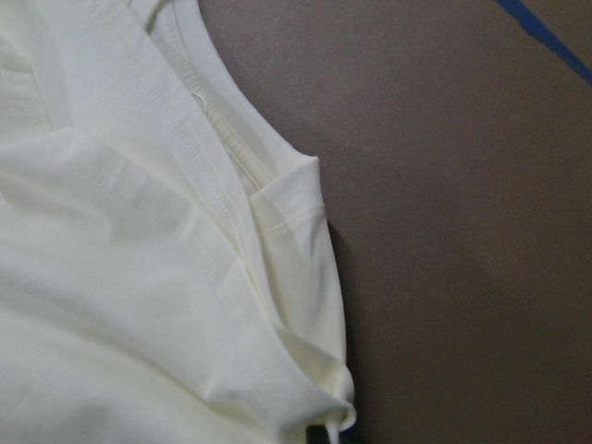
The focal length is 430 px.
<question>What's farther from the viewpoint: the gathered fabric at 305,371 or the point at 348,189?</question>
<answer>The point at 348,189.</answer>
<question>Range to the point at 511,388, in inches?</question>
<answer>Around 8.0 in.</answer>
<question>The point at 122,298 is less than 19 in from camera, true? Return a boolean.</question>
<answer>True</answer>
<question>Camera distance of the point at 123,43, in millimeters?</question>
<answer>Around 263 mm.</answer>
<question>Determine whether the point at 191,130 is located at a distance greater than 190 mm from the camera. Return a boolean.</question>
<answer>True</answer>
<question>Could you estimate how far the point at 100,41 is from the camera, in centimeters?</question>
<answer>Around 26.4 cm.</answer>
